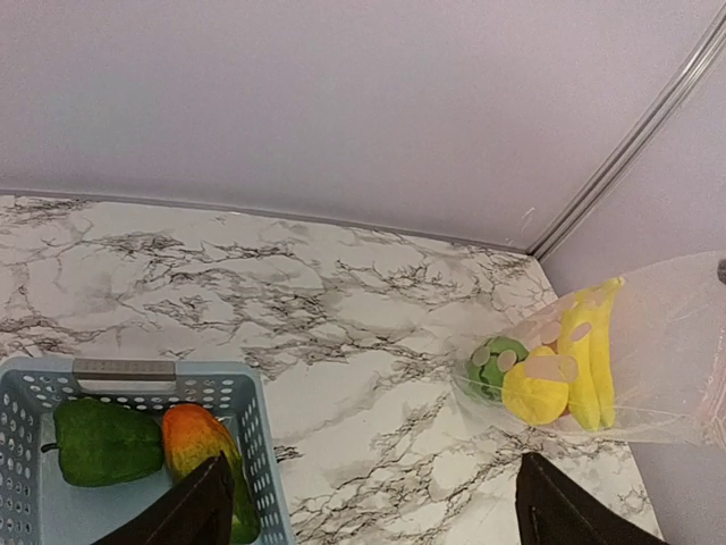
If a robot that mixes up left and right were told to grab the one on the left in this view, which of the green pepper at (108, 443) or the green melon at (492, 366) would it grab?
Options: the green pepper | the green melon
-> the green melon
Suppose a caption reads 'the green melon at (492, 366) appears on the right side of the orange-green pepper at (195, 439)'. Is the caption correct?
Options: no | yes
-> yes
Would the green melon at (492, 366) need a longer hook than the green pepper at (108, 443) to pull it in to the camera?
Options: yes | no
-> yes
